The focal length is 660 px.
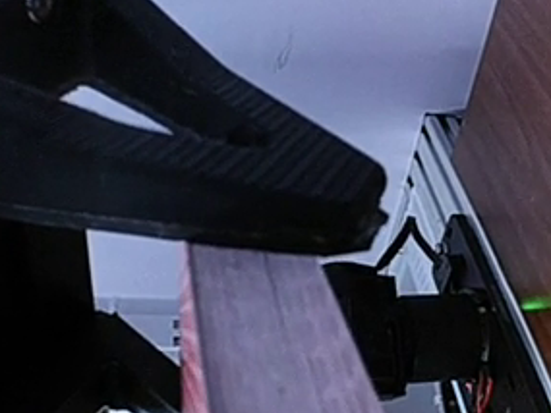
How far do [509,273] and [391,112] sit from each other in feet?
0.70

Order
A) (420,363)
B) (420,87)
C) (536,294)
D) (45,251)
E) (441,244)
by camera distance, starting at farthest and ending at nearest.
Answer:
(420,87) → (441,244) → (420,363) → (536,294) → (45,251)

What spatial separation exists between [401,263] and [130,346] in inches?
20.21

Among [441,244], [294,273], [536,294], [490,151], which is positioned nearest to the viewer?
[294,273]

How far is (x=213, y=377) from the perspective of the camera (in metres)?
0.06

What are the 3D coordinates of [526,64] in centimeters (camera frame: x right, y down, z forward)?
(16.5, -9.2, 40.2)

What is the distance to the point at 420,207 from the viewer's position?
0.60m

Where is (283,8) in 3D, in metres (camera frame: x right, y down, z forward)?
(0.005, -0.158, 0.508)

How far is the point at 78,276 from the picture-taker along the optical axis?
0.506ft

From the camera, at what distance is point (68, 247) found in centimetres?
14.7

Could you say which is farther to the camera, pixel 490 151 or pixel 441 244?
pixel 441 244

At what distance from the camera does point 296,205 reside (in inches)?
2.86

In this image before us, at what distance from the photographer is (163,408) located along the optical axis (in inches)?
5.56

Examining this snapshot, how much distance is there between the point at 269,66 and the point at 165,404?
1.424 ft

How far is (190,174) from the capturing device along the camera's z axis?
7.2 cm

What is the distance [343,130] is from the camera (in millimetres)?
596

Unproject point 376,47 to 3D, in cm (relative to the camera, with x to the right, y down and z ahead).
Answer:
(8.4, -13.4, 53.7)

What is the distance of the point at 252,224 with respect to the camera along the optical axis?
0.07m

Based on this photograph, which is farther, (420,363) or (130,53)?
(420,363)

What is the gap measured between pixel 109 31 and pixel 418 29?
1.515 ft

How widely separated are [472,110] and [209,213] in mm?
455

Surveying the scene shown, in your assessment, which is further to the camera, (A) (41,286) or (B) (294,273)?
(A) (41,286)

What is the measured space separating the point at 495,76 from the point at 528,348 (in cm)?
19.6
